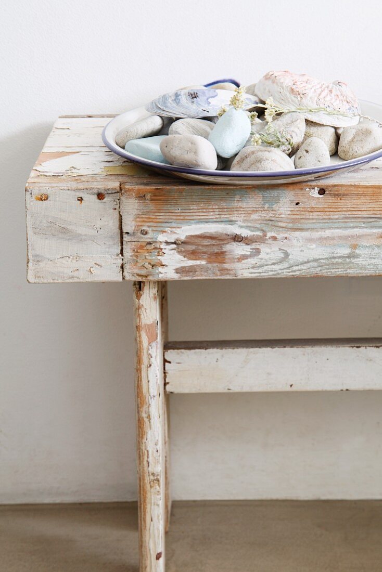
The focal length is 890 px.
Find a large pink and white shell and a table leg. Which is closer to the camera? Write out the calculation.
Large pink and white shell: at (309, 96), depth ~ 102.9 cm
Table leg: at (166, 409), depth ~ 127.5 cm
Compare the depths: 102.9 < 127.5
Closer to the camera: large pink and white shell
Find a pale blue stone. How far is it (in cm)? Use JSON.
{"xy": [231, 132], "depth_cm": 95.4}
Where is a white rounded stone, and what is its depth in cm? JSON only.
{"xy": [262, 159], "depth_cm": 92.6}
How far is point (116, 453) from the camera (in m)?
1.423
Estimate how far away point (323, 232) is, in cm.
95.6
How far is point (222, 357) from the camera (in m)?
1.140
